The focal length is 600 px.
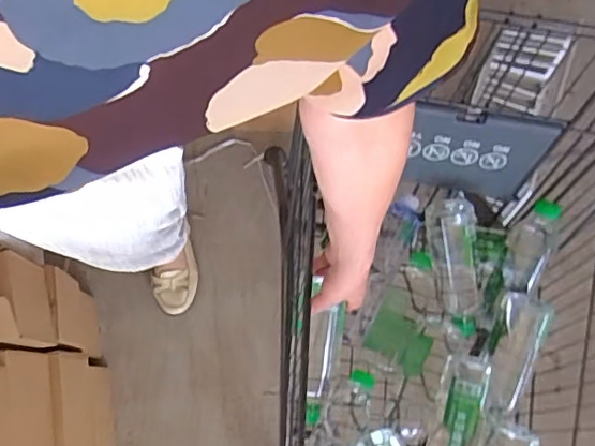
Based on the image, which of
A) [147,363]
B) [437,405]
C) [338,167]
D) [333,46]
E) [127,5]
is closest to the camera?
[127,5]

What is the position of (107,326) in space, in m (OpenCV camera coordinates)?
(-0.413, 0.224, 1.274)

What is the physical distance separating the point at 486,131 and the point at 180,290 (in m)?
0.758

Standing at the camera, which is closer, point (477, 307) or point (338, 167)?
point (338, 167)

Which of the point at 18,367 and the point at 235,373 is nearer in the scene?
the point at 18,367

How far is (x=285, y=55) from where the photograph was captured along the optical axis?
0.338 m

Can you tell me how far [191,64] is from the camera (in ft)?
1.036

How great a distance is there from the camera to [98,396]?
113.6 centimetres

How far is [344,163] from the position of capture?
50.3cm

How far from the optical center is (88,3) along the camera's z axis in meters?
0.250

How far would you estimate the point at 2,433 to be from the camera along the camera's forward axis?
0.767m

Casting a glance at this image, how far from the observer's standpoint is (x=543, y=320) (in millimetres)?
808

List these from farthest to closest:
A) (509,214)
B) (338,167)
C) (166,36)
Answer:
(509,214), (338,167), (166,36)

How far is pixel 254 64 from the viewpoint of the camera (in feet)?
1.117

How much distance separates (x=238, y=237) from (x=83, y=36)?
1.090 metres

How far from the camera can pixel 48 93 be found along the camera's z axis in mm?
306

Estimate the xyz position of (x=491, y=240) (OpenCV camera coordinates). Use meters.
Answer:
(0.291, 0.026, 0.927)

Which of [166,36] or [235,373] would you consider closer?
[166,36]

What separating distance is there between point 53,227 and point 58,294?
0.439 meters

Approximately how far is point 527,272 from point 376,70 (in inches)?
23.24

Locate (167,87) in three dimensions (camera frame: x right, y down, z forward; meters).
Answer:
(-0.073, -0.076, 0.329)

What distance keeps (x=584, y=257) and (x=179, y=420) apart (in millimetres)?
858

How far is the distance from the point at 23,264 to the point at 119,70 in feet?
2.196
